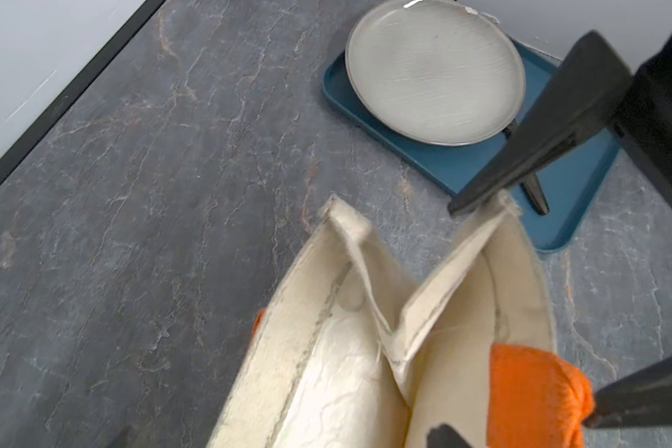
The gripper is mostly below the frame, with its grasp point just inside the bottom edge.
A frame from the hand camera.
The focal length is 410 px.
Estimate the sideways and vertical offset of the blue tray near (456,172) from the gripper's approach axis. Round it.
Move the gripper 18 cm right and 8 cm down.
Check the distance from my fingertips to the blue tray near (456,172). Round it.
I estimate 39 cm.
